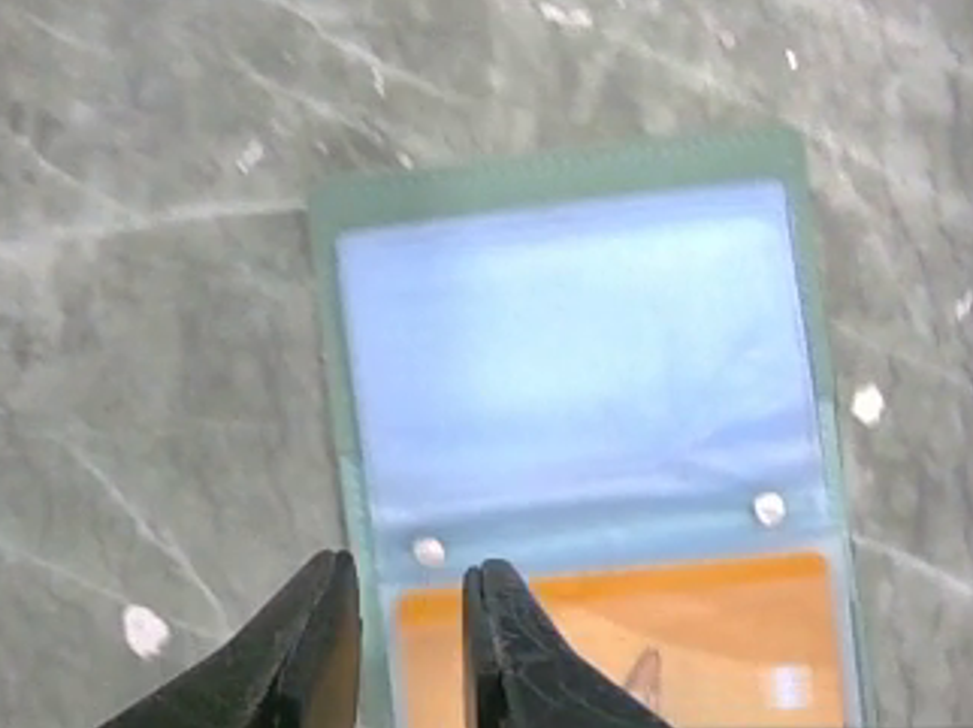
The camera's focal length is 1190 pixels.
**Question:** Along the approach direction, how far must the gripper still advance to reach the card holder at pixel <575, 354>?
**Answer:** Roughly 8.8 cm.

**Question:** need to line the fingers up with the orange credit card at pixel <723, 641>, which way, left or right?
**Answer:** Right.

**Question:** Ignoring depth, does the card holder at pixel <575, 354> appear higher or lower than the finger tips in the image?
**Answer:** Higher.

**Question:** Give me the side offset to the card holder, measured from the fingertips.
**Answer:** Right by 2.8 cm.

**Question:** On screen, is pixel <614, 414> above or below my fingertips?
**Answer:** Above.

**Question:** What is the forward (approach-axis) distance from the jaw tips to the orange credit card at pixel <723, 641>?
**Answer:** Roughly 3.6 cm.

